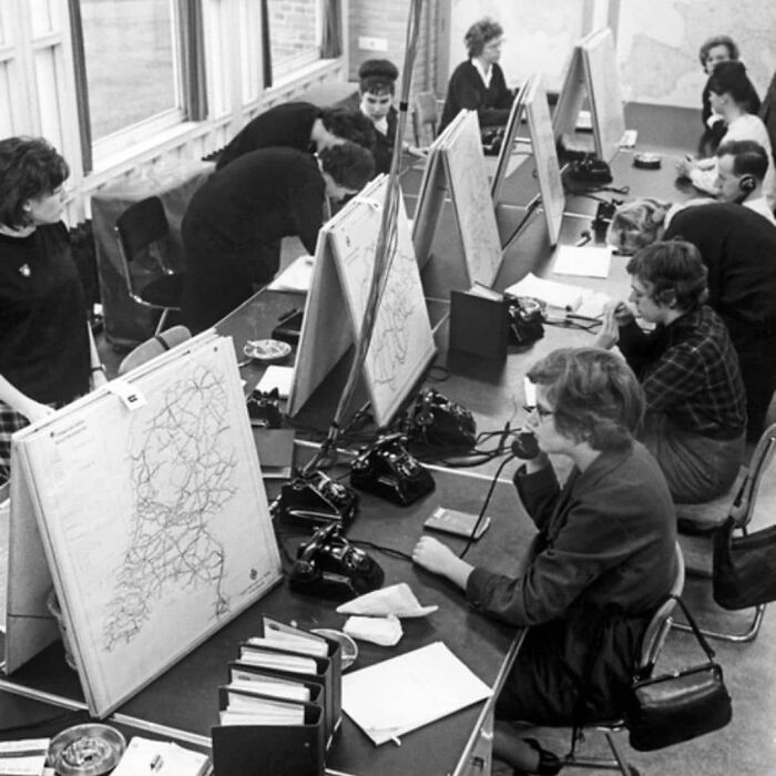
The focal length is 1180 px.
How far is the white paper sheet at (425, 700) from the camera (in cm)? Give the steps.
Edge pixels: (348, 717), (465, 664)
Physical size across the line of sight ≈ 25.2 cm
Size in pixels = √((465 - 348)² + (717 - 664)²) = 128 px
Depth = focal length × physical size / size in pixels = 1180 × 25.2 / 128 = 232.3 cm
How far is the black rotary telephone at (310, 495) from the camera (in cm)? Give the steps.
Edge pixels: (275, 501), (358, 501)
Physical size across the line of sight ≈ 20.2 cm
Size in pixels = 358 - 275 = 83 px
Depth = focal length × physical size / size in pixels = 1180 × 20.2 / 83 = 287.2 cm
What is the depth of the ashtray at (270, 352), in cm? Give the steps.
Edge pixels: (242, 352), (292, 349)
Physical size across the line of sight ≈ 15.7 cm
Size in pixels = √((292 - 242)² + (352 - 349)²) = 50 px
Depth = focal length × physical size / size in pixels = 1180 × 15.7 / 50 = 370.5 cm
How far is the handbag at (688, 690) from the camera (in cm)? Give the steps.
Edge pixels: (675, 597), (675, 745)
Physical size across the line of sight ≈ 32.5 cm
Size in pixels = 745 - 597 = 148 px
Depth = focal length × physical size / size in pixels = 1180 × 32.5 / 148 = 259.1 cm
